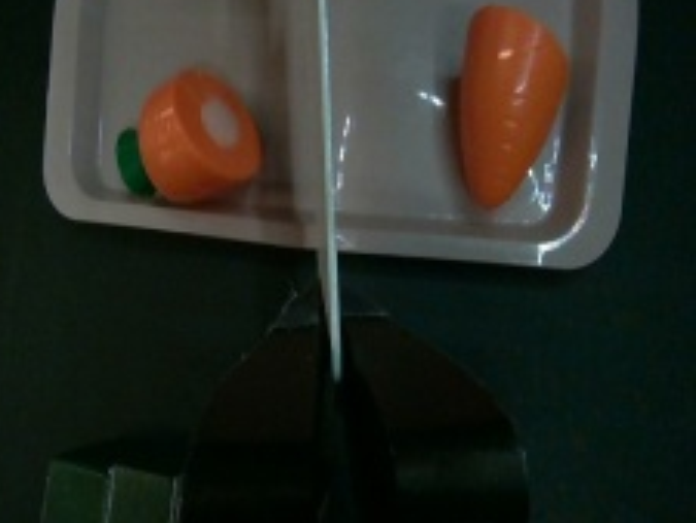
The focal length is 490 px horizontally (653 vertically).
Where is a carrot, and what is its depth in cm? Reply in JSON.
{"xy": [511, 85], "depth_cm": 16.3}
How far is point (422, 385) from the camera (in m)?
0.09
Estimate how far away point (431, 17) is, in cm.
19.7
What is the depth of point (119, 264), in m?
0.20
